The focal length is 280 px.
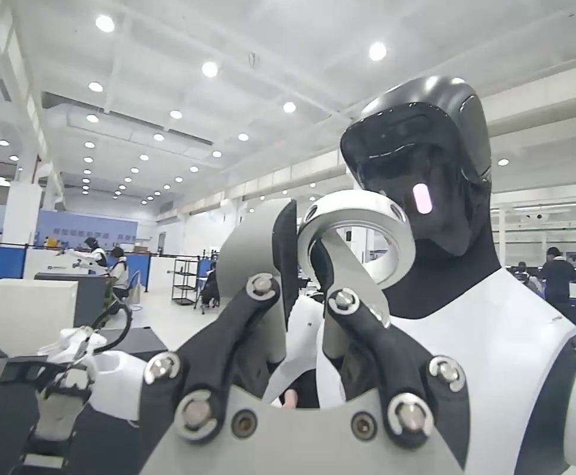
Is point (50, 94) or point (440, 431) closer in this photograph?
point (440, 431)

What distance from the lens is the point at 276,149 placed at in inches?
286.77

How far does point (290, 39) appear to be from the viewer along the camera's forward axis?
4.004 meters

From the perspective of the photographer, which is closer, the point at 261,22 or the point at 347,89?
the point at 261,22

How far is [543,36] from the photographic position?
10.557 ft

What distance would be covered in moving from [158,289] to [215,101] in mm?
4166

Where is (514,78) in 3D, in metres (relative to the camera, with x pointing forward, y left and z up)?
(3.949, -3.525, 2.466)

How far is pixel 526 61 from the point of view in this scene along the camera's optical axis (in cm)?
363.9

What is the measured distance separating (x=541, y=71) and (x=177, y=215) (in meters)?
7.927

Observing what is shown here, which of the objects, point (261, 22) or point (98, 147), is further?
point (98, 147)

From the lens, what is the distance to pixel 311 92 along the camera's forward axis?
503.1cm

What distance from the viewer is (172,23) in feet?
12.879

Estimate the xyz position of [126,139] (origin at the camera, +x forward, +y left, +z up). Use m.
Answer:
(6.856, 3.937, 2.387)

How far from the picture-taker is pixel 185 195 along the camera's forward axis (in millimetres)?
8074

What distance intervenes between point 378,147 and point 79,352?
1.663ft

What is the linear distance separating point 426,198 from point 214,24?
15.825 feet

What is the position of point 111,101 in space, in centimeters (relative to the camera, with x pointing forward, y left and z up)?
(579.0, 367.7, 282.3)

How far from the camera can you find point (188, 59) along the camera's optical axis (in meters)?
4.626

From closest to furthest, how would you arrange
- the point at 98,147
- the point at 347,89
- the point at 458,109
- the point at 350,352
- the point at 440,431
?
the point at 440,431 < the point at 350,352 < the point at 458,109 < the point at 347,89 < the point at 98,147

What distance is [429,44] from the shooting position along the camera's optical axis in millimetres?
3740

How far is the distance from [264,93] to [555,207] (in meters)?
6.353

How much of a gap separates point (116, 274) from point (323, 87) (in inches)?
174.38

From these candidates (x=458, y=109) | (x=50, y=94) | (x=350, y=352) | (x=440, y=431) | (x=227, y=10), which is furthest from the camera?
(x=50, y=94)
